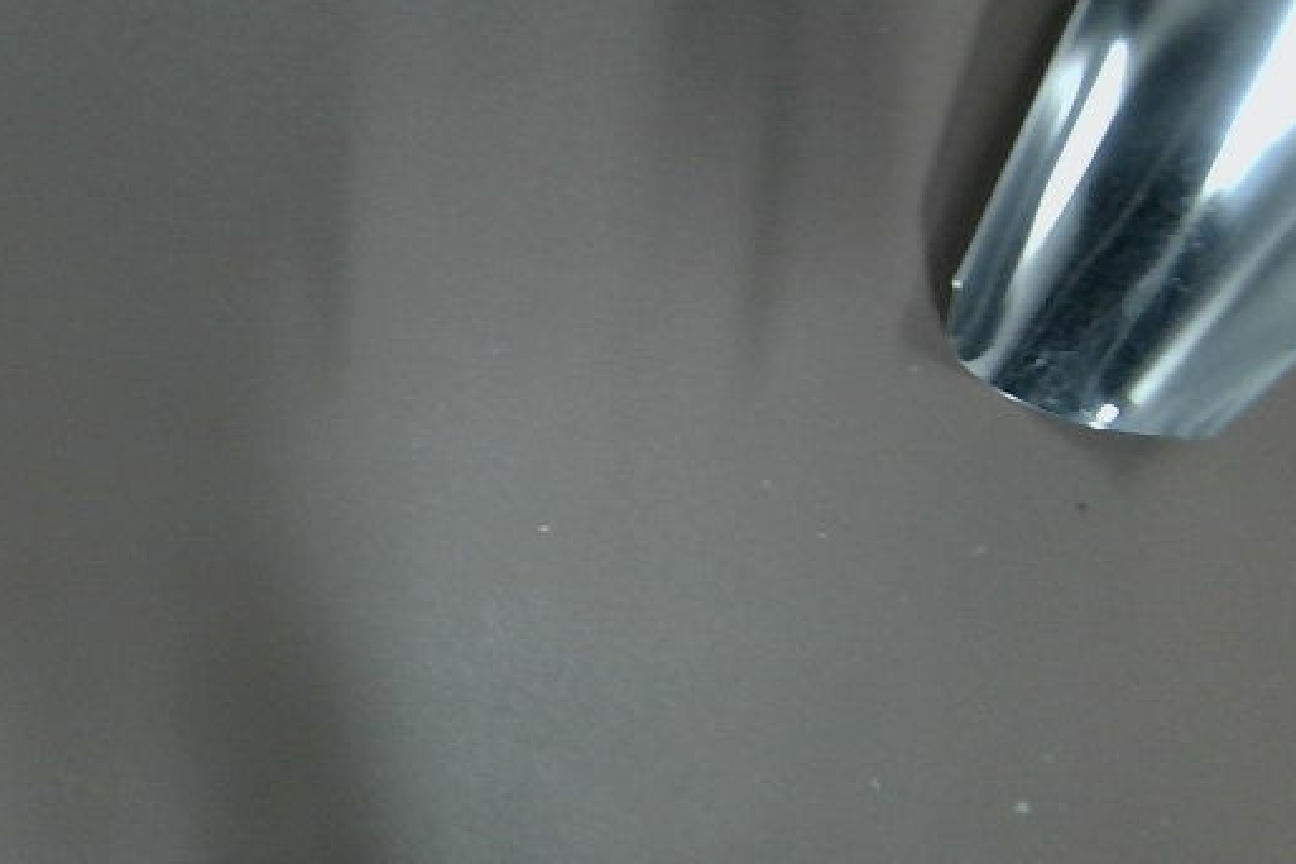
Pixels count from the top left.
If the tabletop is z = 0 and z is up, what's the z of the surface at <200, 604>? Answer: ~0 mm
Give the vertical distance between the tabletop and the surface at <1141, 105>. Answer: ~26 mm
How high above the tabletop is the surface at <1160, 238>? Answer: ~23 mm
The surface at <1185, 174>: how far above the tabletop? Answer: ~26 mm
